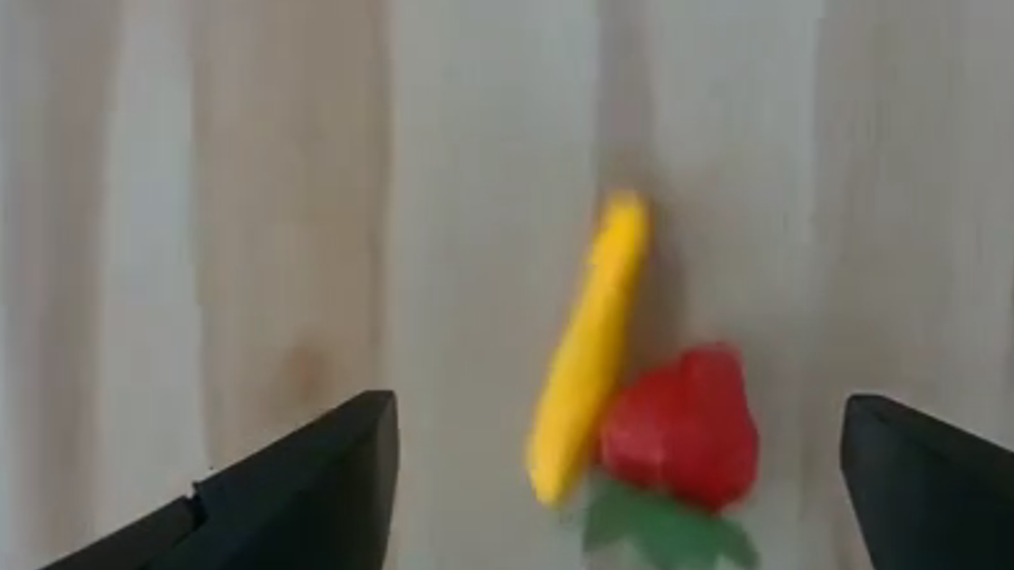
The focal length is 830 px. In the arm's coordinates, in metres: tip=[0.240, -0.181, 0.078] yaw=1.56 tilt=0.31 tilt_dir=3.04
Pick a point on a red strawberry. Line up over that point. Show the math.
Red strawberry: pixel (689, 430)
Where the gripper would land: (590, 362)
Error right in the picture ≈ 0.019 m
Error up in the picture ≈ -0.012 m
Picture right, in the arm's axes = (cos(yaw), sin(yaw)) = (cos(1.56), sin(1.56)) = (0.011, 1.000)
Picture up, in the arm's axes = (-sin(yaw), cos(yaw)) = (-1.000, 0.011)
Move = error right × picture right + error up × picture up = 0.019 × (0.011, 1.000) + (-0.012) × (-1.000, 0.011) = (0.012, 0.019) m
Target = tip + move = (0.240, -0.181) + (0.012, 0.019) = (0.252, -0.162) m
Distance to move = √(0.012² + 0.019²) = 0.022 m
Lined up to begin with (within 0.02 m)? 0.022 ≥ 0.02, so no
